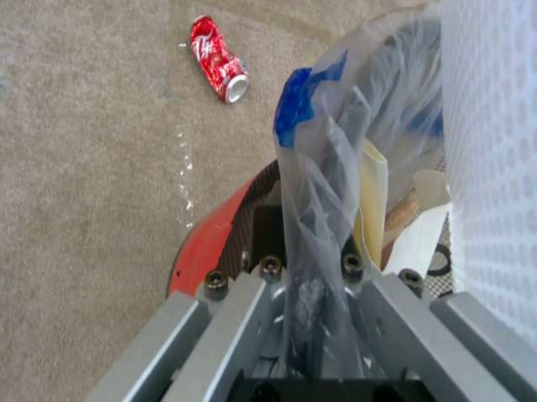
**Question:** Does a 8.8 cm opening suffice to grasp the red can located at (x=219, y=58) across its width? Format: JSON
**Answer:** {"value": true}

**Question:** distance camera the red can located at (x=219, y=58)
(in cm) Format: JSON
**Answer:** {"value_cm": 53}

